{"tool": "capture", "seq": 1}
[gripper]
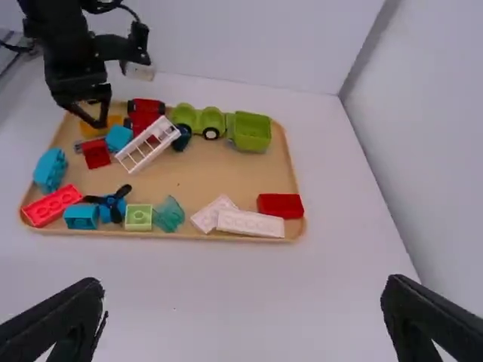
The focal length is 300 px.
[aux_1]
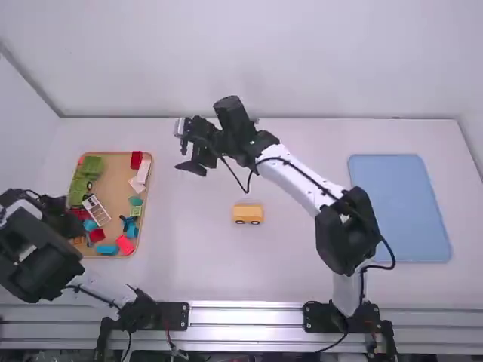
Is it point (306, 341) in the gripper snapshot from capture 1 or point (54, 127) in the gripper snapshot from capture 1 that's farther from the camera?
point (54, 127) in the gripper snapshot from capture 1
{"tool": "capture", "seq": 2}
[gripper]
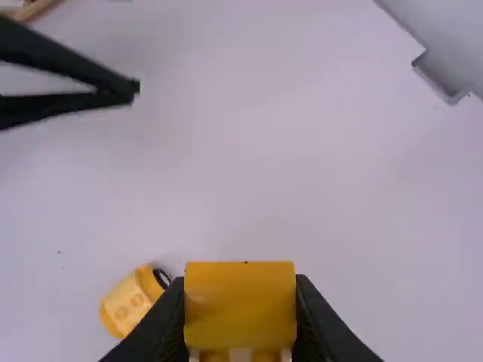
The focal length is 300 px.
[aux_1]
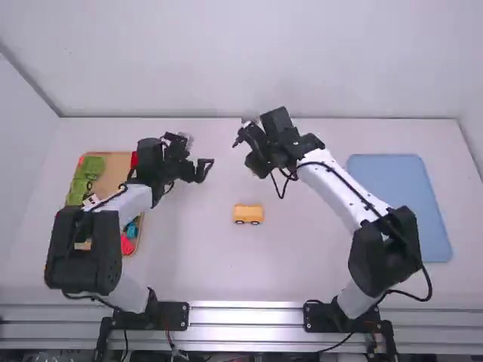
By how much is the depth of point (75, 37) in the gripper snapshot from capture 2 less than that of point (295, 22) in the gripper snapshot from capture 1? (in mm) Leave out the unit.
252
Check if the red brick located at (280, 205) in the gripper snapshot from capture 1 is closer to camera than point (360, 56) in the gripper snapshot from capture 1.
Yes
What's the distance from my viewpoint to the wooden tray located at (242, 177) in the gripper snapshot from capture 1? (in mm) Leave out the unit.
483
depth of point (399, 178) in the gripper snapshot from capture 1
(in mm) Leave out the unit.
525
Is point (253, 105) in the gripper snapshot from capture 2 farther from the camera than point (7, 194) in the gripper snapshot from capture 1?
No
